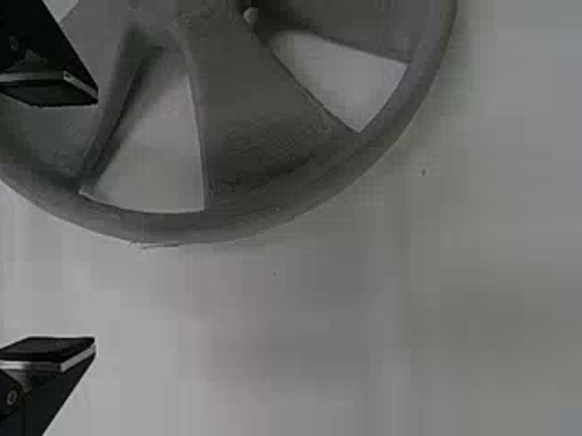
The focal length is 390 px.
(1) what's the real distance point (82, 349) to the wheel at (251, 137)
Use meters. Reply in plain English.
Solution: The real-world distance between point (82, 349) and the wheel at (251, 137) is approximately 0.140 meters.
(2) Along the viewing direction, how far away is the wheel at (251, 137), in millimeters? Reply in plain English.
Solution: The depth of the wheel at (251, 137) is 224 millimeters.
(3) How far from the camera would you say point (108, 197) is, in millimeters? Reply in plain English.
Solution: Point (108, 197) is at a depth of 239 millimeters.
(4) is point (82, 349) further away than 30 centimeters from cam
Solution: No
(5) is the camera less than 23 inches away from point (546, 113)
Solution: Yes
